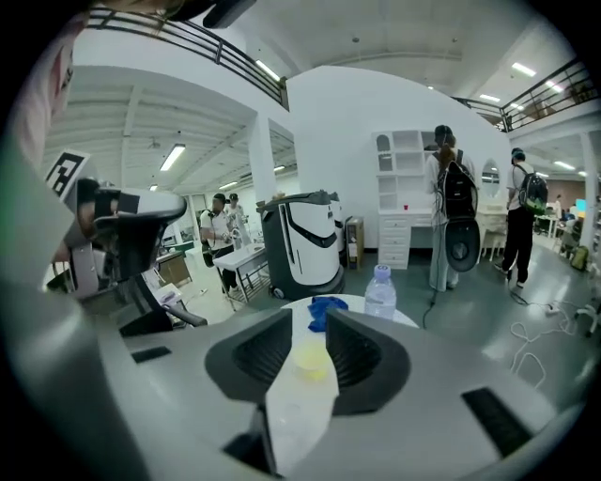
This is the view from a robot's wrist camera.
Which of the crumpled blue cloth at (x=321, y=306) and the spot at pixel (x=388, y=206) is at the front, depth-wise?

The crumpled blue cloth at (x=321, y=306).

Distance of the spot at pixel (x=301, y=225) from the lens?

About 4 ft.

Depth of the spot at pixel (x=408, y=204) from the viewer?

About 6 ft.

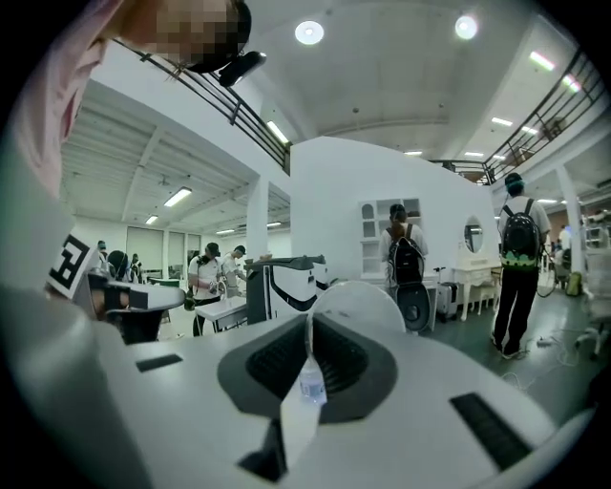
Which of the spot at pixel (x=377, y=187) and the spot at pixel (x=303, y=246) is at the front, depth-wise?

The spot at pixel (x=377, y=187).

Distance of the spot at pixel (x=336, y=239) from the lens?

About 8 ft.

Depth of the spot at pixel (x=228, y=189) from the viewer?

About 9 ft.

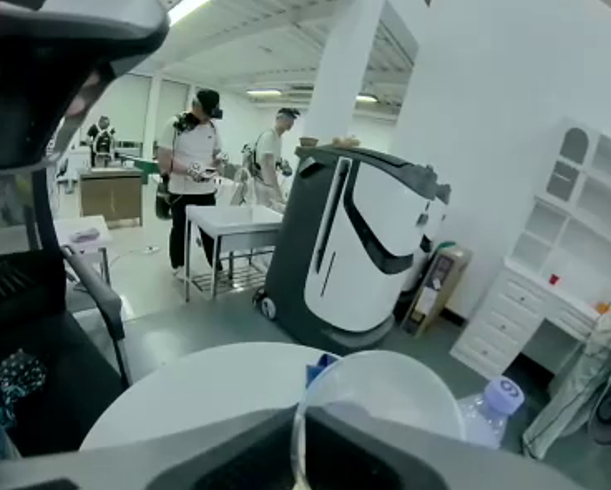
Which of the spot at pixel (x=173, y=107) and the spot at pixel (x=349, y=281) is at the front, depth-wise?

The spot at pixel (x=349, y=281).

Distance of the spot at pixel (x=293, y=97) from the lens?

About 17 ft.

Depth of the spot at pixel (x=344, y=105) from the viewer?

About 5 ft.

